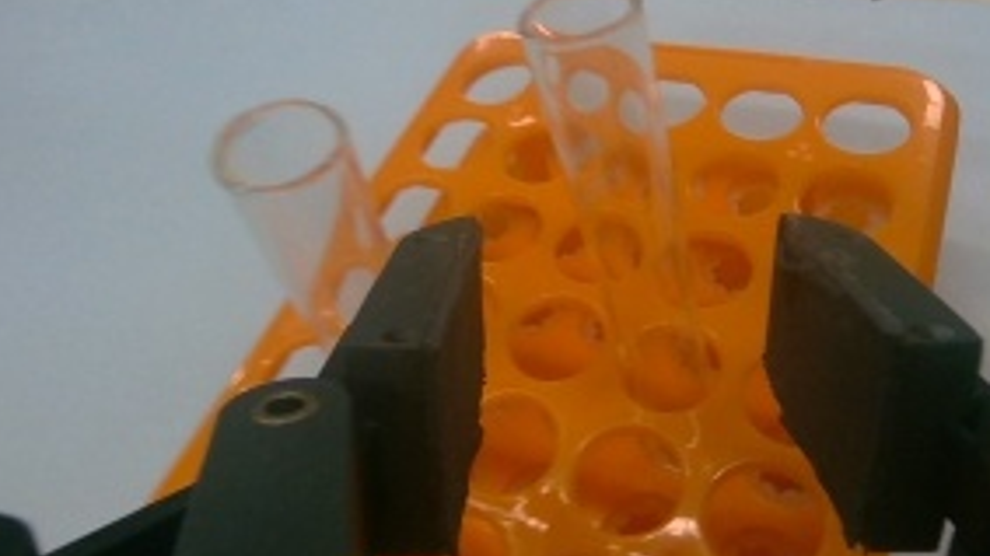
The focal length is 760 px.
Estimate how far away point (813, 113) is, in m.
0.168
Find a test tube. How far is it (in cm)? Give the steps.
Location: (257, 155)
Opposite edges: (260, 246), (365, 183)
Apparent span = √((365 - 260)² + (246 - 183)²) = 122 px
Real span ≈ 1.4 cm
Depth = focal length × real span / apparent span = 760 × 1.4 / 122 = 8.7 cm
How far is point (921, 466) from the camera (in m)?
0.075
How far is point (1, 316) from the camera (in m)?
0.248
